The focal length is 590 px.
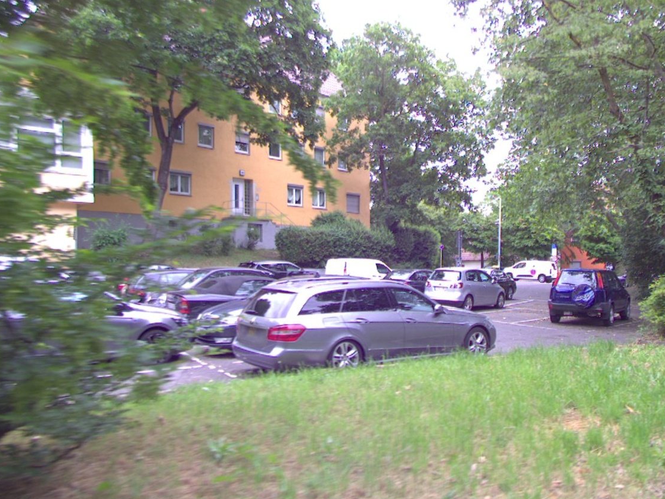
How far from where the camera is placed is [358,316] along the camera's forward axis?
888 cm

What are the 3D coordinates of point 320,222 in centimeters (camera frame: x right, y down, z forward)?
(-71, -154, 3475)

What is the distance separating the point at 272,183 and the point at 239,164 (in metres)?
2.55

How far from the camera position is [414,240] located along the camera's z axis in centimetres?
3979

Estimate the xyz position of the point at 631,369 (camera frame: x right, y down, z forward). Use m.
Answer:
(3.88, 1.50, 7.43)

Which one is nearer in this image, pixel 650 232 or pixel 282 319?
pixel 282 319

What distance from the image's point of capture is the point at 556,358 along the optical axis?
27.0ft

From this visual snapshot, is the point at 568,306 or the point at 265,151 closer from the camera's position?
the point at 568,306

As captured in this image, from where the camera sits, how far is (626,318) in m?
18.6

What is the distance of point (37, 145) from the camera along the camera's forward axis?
7.72 feet

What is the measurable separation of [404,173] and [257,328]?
31420 mm

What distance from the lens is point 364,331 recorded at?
8.88 meters

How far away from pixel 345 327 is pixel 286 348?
97cm

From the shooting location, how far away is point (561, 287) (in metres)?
17.1

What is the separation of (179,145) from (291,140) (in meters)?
29.6

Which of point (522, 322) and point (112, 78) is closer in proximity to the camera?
point (112, 78)

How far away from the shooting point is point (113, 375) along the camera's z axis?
8.93m

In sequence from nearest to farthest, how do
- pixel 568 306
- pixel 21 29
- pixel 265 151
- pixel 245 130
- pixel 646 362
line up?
pixel 21 29, pixel 245 130, pixel 646 362, pixel 568 306, pixel 265 151

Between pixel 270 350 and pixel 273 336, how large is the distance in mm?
204

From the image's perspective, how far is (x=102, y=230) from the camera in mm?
24558

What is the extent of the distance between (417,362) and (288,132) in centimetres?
384

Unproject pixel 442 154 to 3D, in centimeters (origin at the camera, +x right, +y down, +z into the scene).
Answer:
(661, -545, 3553)

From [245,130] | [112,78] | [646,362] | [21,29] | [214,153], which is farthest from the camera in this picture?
[214,153]
